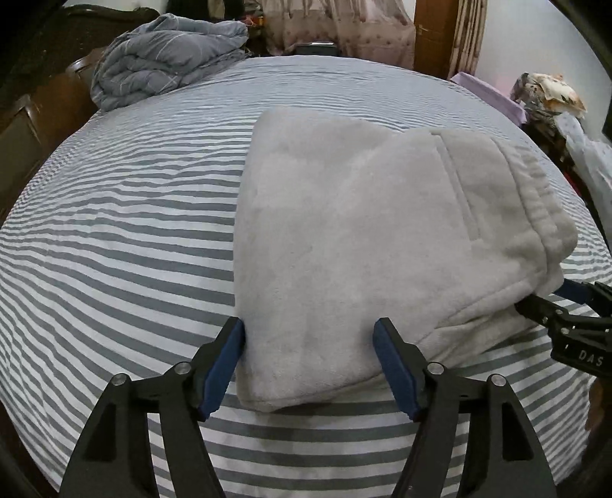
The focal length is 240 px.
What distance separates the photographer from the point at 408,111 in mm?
361

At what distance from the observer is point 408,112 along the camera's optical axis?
35.9cm

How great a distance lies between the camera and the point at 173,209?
0.199 meters

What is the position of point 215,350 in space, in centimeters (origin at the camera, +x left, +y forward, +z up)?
(3.6, 8.3, -3.6)

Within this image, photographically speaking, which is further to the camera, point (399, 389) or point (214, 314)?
point (214, 314)

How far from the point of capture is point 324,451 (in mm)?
105

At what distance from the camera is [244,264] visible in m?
0.122

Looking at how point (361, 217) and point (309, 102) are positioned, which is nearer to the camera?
point (361, 217)

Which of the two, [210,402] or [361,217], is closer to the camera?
[210,402]

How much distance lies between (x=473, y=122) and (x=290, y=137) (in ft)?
1.846

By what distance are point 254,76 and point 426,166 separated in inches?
24.69

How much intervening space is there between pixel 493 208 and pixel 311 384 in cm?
17.7

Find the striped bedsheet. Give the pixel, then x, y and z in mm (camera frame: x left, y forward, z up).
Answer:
(115,238), at (195, 179, 21)

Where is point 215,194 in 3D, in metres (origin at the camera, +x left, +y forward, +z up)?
(0.090, 0.210, 0.063)

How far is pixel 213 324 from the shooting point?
0.471ft

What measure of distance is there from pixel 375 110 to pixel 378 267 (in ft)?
1.165

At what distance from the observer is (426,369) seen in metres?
0.071

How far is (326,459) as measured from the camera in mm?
101
